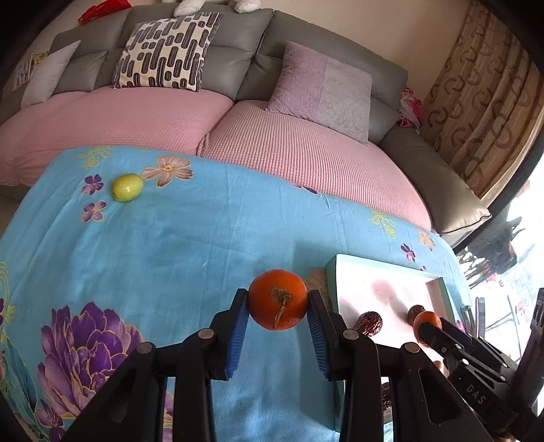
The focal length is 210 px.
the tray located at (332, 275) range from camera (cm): 26.0
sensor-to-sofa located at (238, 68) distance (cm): 65.3
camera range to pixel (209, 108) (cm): 55.6
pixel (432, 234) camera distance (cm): 49.7
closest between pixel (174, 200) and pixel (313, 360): pixel (313, 360)
